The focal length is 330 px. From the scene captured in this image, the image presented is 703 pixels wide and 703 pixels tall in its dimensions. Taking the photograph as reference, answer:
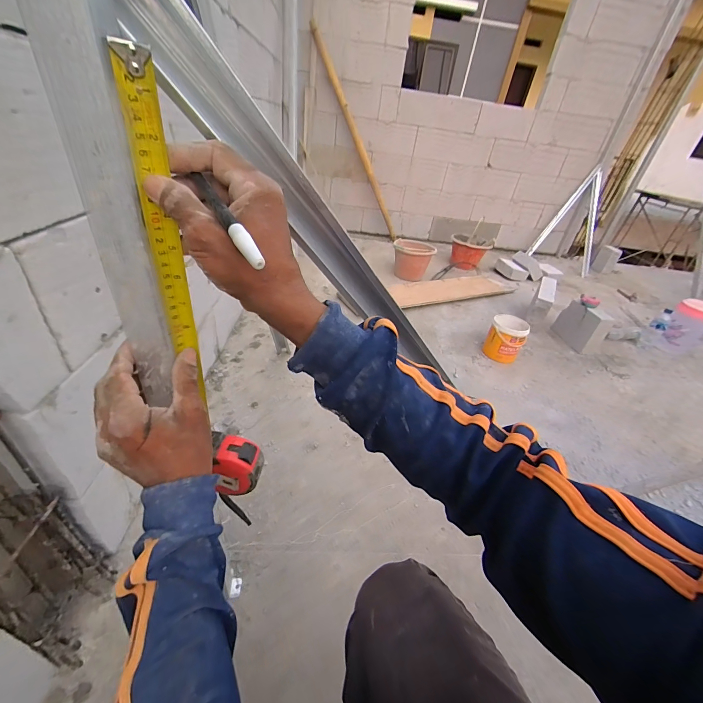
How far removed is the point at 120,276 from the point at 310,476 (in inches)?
30.04

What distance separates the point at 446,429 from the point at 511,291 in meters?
2.554

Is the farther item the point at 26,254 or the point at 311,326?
the point at 26,254

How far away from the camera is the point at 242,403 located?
1.093 metres

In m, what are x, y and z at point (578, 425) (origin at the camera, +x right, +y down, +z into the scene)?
(0.866, 0.282, 1.254)

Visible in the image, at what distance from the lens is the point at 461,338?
1.734 m

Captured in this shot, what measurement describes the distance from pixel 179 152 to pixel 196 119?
34 mm

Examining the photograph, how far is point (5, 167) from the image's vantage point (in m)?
0.385

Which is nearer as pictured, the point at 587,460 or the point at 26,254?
the point at 26,254

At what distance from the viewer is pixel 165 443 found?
270 millimetres

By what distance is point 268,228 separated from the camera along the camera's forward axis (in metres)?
0.222

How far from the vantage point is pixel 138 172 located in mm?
227

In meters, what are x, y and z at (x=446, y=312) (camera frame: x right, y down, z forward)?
(0.566, -0.235, 1.959)

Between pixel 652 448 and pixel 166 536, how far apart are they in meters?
1.562

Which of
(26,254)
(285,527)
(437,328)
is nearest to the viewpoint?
(26,254)

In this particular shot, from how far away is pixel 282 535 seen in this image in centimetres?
76.1

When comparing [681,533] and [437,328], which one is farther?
[437,328]

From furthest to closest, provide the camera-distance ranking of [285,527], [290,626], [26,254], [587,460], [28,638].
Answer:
[587,460] > [285,527] > [290,626] > [28,638] > [26,254]

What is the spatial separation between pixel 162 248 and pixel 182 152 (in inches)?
2.92

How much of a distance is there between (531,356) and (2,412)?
1802 mm

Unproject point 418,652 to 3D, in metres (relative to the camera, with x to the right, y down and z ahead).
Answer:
(0.059, 0.266, 0.290)

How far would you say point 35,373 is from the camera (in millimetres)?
449

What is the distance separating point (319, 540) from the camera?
2.505 feet
